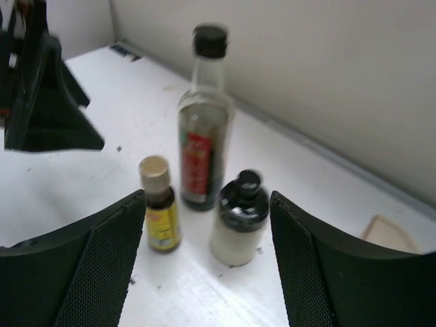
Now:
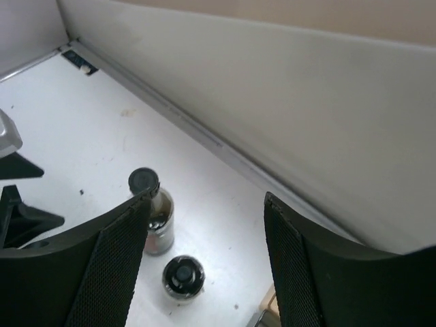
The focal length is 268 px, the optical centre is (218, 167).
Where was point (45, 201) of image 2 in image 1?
[80, 155]
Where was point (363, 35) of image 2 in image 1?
out of view
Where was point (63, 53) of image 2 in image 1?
[110, 47]
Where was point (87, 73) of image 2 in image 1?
[131, 60]
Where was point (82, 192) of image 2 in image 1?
[119, 149]
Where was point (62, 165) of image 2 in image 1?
[101, 126]
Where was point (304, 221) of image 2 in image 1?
on the gripper
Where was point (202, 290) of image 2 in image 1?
[260, 251]
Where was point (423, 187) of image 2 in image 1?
out of view
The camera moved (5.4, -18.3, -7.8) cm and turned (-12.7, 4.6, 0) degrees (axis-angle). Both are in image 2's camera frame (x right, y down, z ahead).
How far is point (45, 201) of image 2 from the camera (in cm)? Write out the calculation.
Match in image 1: (80, 155)
Lens distortion: small
Corrected for the turn = (80, 155) rotated by (12.7, -4.6, 0) degrees = (46, 92)
Parallax in y = 92 - 201 = -109 px
Pixels from centre = 92 - 167 = -75 px
Depth = (focal length × move down - pixels from centre × move ahead) / parallax = (268 × (-18.3) - (-75) × (-7.8)) / (-109) = (-4904.4 - 585) / (-109) = -5489.4 / (-109) = 50.4 cm
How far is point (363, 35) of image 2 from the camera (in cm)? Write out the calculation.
Match in image 1: out of view, so can't triangulate
Depth ≈ 34.6 cm
